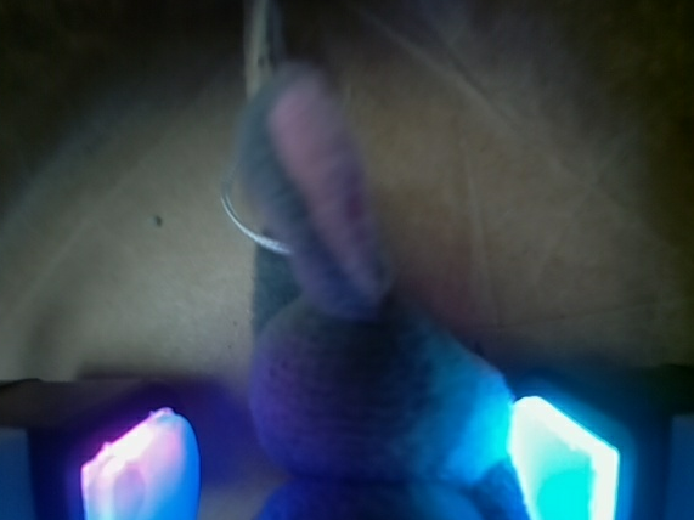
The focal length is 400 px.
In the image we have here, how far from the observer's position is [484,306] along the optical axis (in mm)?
78

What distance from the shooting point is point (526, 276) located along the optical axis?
0.080 m

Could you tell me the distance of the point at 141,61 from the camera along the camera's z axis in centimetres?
7.7

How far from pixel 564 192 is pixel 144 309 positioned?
3.47 inches

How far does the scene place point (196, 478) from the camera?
72 millimetres

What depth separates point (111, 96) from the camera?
7.6 cm

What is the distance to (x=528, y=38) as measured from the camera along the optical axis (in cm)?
7.7

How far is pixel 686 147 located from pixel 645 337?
0.040 metres

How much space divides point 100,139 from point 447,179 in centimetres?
7.0

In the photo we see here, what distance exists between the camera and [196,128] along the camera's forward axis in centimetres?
7.9

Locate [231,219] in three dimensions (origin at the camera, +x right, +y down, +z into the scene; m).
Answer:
(-0.023, -0.008, 0.078)

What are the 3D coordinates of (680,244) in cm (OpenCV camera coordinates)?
(7.0, -0.3, 8.2)

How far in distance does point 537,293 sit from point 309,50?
6.6cm

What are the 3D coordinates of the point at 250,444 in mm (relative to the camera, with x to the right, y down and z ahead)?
(-18, 35, 75)

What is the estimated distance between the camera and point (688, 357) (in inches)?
3.17

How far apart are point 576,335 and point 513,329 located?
0.044ft

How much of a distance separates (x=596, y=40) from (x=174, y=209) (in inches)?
3.49

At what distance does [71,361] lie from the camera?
0.243 feet
